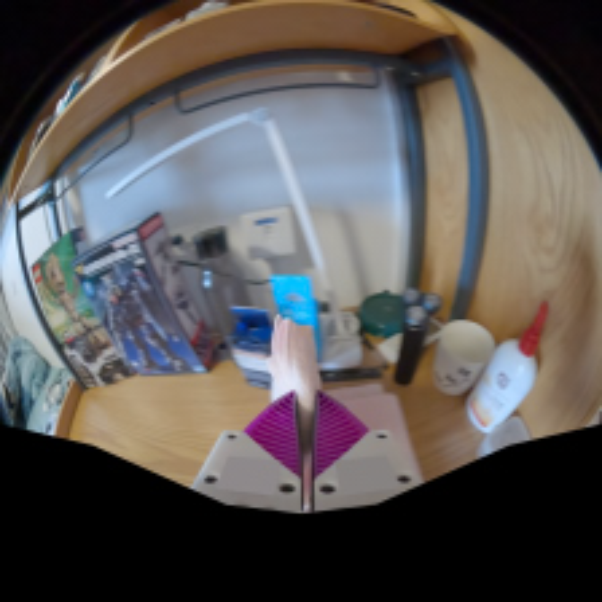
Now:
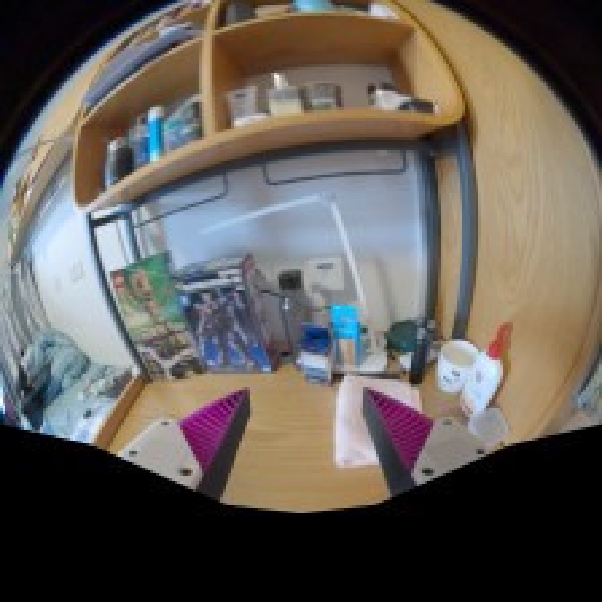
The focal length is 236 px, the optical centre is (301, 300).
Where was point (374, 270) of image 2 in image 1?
[338, 225]
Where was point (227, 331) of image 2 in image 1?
[139, 324]
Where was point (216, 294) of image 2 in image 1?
[116, 274]
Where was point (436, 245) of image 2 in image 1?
[422, 192]
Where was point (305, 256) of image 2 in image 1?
[240, 211]
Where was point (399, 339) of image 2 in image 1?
[375, 320]
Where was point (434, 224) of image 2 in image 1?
[418, 164]
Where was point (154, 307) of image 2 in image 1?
[68, 300]
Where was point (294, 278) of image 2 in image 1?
[211, 239]
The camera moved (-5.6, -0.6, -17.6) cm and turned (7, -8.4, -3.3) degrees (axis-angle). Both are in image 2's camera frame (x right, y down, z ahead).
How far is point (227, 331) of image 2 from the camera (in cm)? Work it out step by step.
In image 1: (139, 324)
Lens distortion: too large to triangulate
Depth by eye ≈ 54.8 cm
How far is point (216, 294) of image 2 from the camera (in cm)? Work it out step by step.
In image 1: (116, 274)
Lens distortion: too large to triangulate
Depth by eye ≈ 49.8 cm
